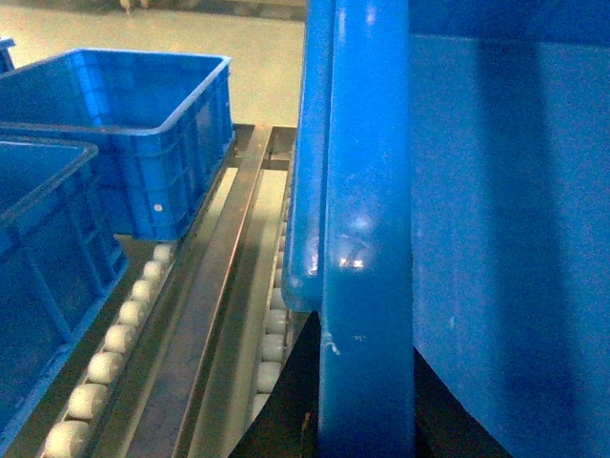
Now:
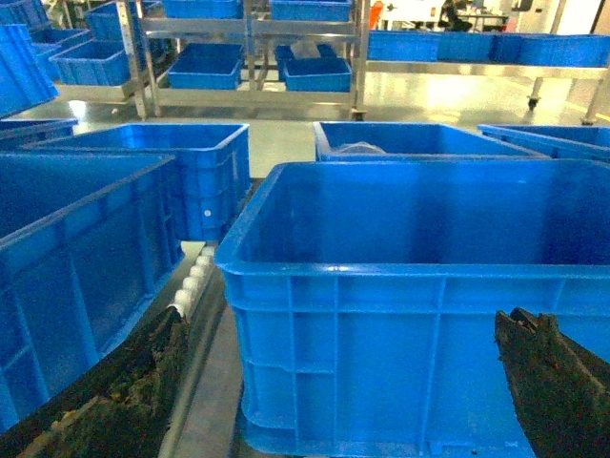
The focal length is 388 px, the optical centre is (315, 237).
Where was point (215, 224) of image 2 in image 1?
[169, 221]
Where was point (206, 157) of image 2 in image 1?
[148, 143]
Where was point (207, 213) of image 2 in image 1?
[157, 207]
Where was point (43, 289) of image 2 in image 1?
out of view
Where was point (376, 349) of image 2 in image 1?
out of view
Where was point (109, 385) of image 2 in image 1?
on the gripper
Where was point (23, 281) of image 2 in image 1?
out of view
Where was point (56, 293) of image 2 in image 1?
out of view
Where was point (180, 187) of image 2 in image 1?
[119, 176]
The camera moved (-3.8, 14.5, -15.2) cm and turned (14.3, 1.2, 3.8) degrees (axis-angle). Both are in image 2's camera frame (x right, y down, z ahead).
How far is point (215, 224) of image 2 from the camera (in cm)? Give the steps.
Same point in image 1: (169, 221)
Lens distortion: small
Without the rotation = (169, 221) rotated by (-14.3, -1.2, -3.8) degrees = (158, 330)
Parallax in y = 330 - 224 = 106 px
Pixels from centre = 330 - 237 = 93 px
Depth = (focal length * move down - pixels from centre * move ahead) / parallax = (388 * 14.5 - 93 * (-15.2)) / 106 = (5626 - (-1413.6)) / 106 = 7039.6 / 106 = 66.4 cm
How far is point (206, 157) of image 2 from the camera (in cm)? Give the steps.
Same point in image 1: (148, 143)
Lens distortion: small
Without the rotation = (148, 143) rotated by (-14.3, -1.2, -3.8) degrees = (140, 252)
Parallax in y = 252 - 157 = 95 px
Pixels from centre = 252 - 237 = 15 px
Depth = (focal length * move down - pixels from centre * move ahead) / parallax = (388 * 14.5 - 15 * (-15.2)) / 95 = (5626 - (-228)) / 95 = 5854 / 95 = 61.6 cm
